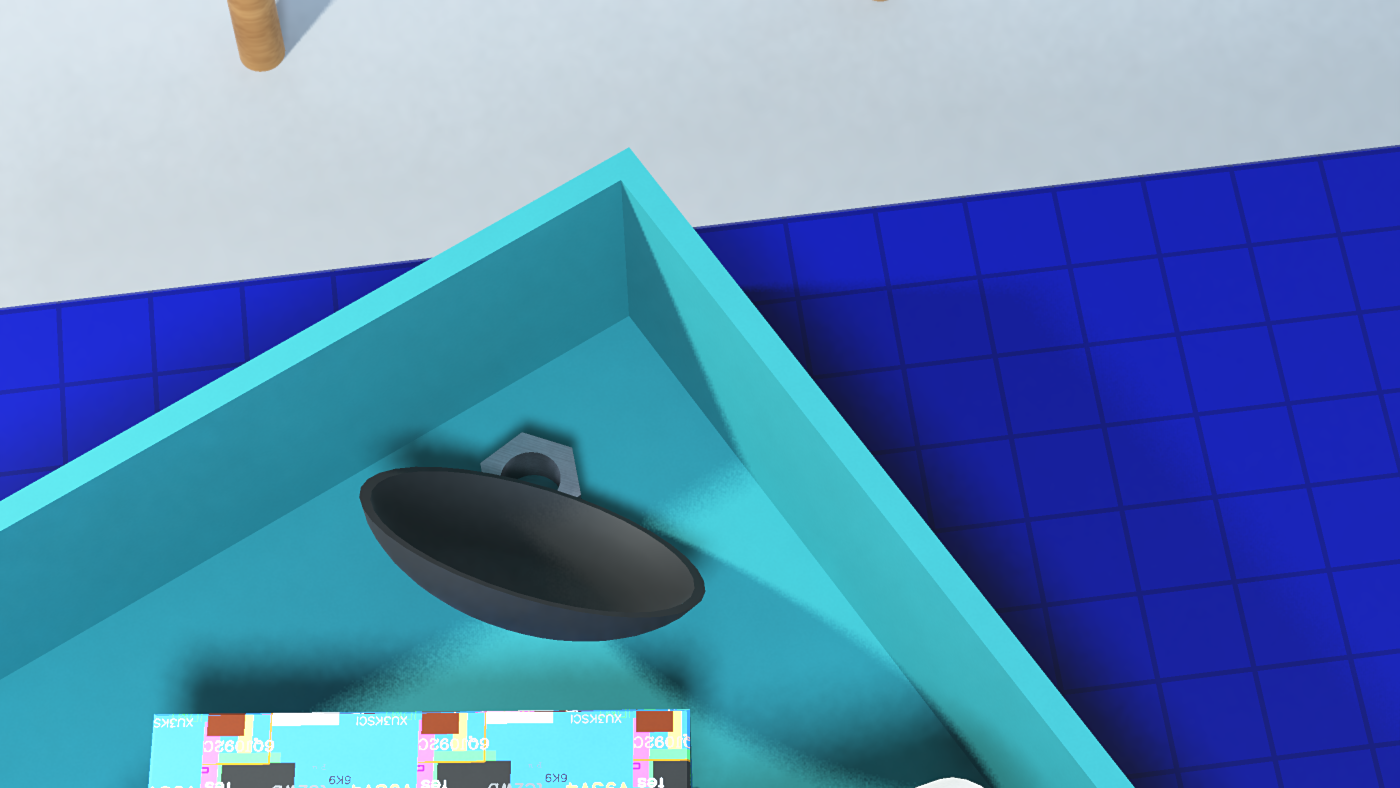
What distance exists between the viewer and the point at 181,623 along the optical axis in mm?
939

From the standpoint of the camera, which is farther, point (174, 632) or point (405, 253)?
point (405, 253)

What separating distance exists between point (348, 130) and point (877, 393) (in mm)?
1130

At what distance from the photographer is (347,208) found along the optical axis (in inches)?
80.16

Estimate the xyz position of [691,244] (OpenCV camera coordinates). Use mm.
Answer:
(-2, -40, 912)

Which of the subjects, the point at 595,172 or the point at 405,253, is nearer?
the point at 595,172

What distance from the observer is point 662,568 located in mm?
919

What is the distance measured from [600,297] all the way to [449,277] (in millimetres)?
70

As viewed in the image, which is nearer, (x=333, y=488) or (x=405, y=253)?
(x=333, y=488)

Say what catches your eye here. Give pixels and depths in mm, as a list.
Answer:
- bowl (528, 555): 927 mm

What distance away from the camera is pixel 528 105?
2.070 m

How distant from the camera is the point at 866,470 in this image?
878mm

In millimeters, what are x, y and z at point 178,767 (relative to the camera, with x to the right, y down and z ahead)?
(-131, 94, 863)

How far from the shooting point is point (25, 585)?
0.901 m

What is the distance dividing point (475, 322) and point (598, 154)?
44.26 inches

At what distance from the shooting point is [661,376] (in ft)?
3.200

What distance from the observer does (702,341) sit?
93.4 cm

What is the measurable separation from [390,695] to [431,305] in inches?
4.20
